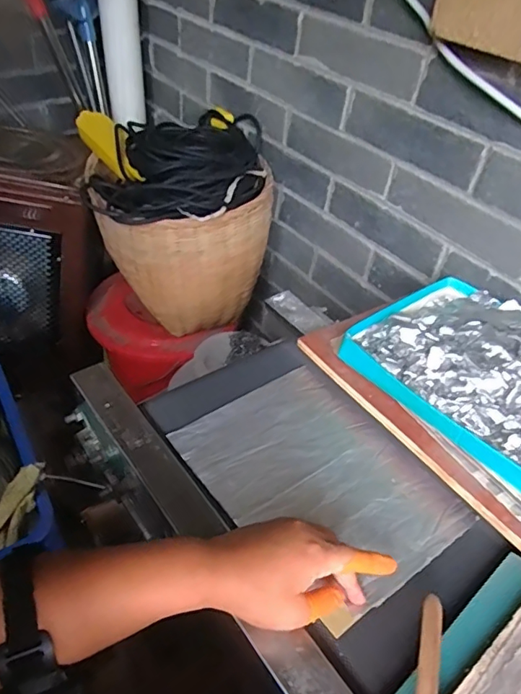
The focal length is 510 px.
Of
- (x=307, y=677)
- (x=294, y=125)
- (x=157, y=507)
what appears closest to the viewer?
(x=307, y=677)

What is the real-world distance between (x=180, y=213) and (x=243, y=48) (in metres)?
0.363

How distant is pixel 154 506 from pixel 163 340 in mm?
615

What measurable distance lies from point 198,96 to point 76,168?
1.067 ft

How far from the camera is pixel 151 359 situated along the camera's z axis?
3.477ft

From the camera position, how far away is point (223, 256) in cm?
89.0

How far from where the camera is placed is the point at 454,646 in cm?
37.3

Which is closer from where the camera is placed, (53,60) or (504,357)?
(504,357)

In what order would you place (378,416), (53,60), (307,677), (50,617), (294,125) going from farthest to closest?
(53,60) > (294,125) > (378,416) > (307,677) > (50,617)

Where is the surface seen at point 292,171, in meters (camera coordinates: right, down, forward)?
(0.056, -0.310, 0.949)

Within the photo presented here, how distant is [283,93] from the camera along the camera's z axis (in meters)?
0.906

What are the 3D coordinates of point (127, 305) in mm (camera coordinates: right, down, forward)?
(-312, -93, 1190)

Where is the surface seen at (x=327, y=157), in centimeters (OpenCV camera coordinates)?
(10.9, -30.7, 87.3)

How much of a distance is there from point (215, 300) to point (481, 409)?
1.848ft

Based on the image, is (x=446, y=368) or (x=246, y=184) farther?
(x=246, y=184)

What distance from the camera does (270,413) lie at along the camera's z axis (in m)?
0.570

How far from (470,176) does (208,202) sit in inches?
15.06

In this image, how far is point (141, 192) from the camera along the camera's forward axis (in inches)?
32.79

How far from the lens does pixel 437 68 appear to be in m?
0.674

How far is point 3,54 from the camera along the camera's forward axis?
1127 mm

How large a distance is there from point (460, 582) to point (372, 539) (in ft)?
0.264

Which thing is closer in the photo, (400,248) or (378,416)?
(378,416)

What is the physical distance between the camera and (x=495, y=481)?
1.608 feet
